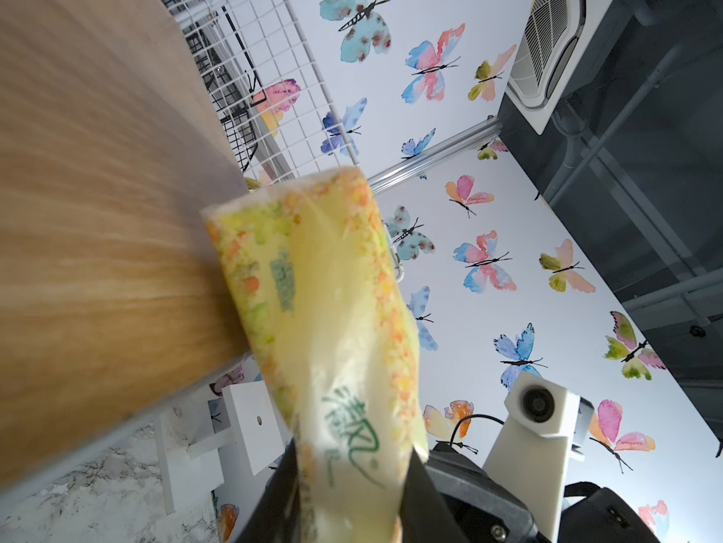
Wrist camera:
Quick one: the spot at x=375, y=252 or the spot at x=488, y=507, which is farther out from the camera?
The spot at x=488, y=507.
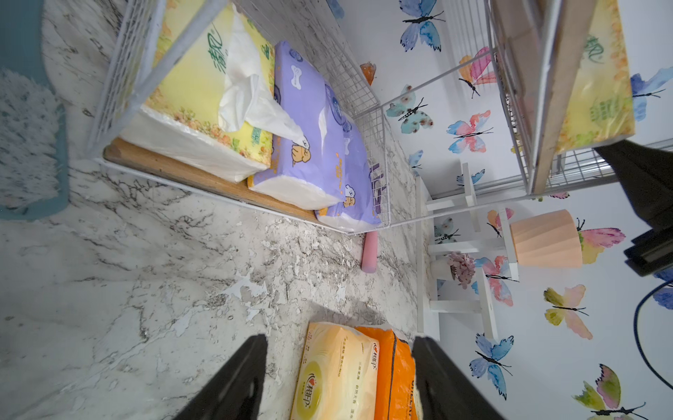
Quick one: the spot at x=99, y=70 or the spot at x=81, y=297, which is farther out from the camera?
The spot at x=99, y=70.
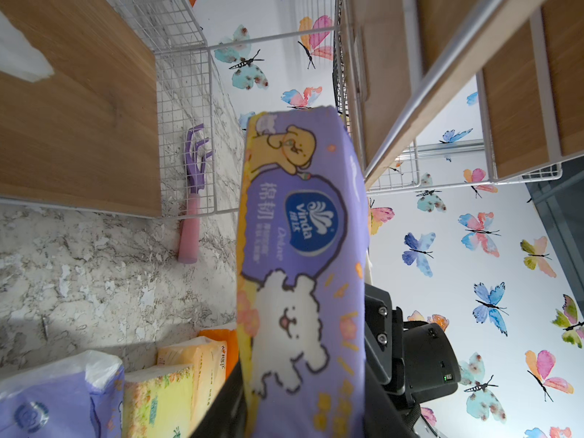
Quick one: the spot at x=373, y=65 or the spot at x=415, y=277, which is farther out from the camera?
The spot at x=415, y=277.
